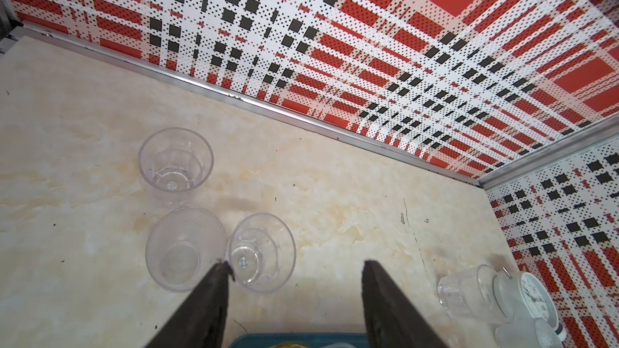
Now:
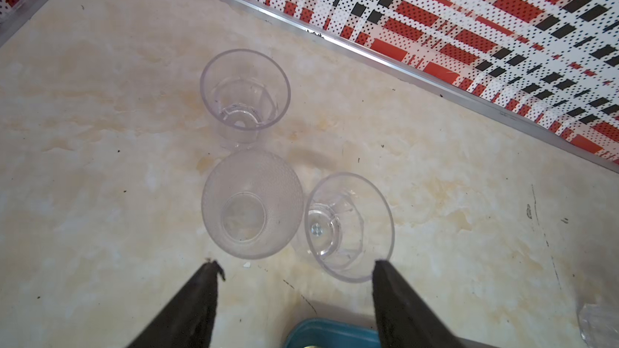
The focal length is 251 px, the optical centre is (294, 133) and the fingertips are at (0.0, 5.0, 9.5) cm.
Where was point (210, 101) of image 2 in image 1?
[145, 170]
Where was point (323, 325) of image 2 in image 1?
[253, 339]
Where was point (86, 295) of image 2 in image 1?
out of view
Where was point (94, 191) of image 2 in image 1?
[30, 266]
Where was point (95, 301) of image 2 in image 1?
out of view
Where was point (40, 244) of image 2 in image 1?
out of view
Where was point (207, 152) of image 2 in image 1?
[142, 212]
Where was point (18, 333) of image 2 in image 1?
out of view
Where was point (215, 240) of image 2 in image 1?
[162, 286]
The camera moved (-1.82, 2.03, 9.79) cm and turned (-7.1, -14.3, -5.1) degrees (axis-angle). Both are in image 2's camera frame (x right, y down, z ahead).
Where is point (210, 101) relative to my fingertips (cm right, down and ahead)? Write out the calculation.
Match in image 1: (145, 170)
Lens distortion: small, but non-square pixels can throw off triangulation
Depth ≈ 24.0 cm
Right of the camera ≈ -8.1 cm
Down from the camera ≈ -2.9 cm
Offset = (right, down, depth) - fingertips = (-8.1, -2.9, 24.0) - (0.0, 5.0, 9.5) = (-8.1, -7.9, 14.5) cm
Between the fingers? no
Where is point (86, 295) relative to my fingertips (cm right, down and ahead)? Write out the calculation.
Match in image 1: out of view, so can't triangulate
Depth ≈ 21.7 cm
Right of the camera ≈ -18.1 cm
Down from the camera ≈ 13.2 cm
Offset = (right, down, depth) - fingertips = (-18.1, 13.2, 21.7) - (0.0, 5.0, 9.5) = (-18.1, 8.2, 12.2) cm
Between the fingers? no
